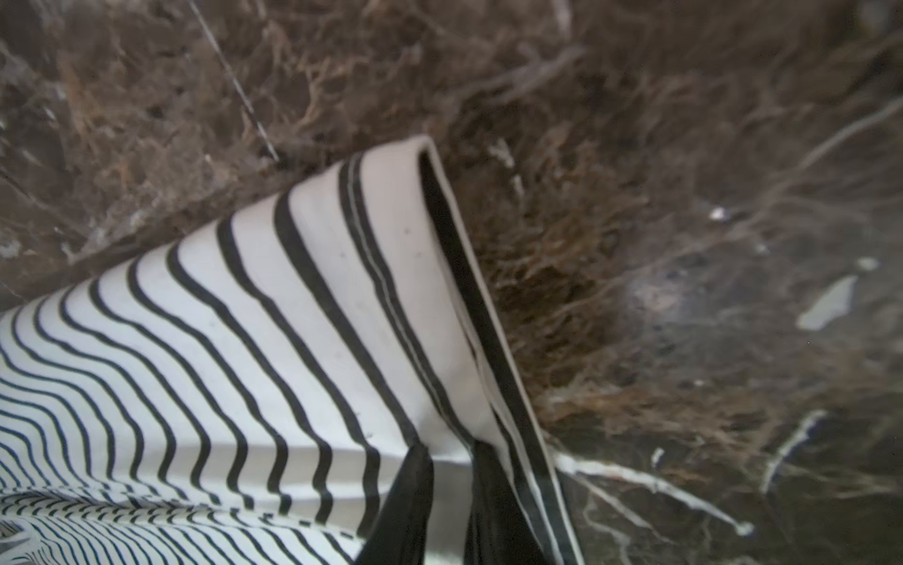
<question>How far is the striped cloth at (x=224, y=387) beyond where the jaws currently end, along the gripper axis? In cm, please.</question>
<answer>Around 1.3 cm</answer>
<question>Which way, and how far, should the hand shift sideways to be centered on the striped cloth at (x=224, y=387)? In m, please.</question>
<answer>Left: 0.072 m</answer>
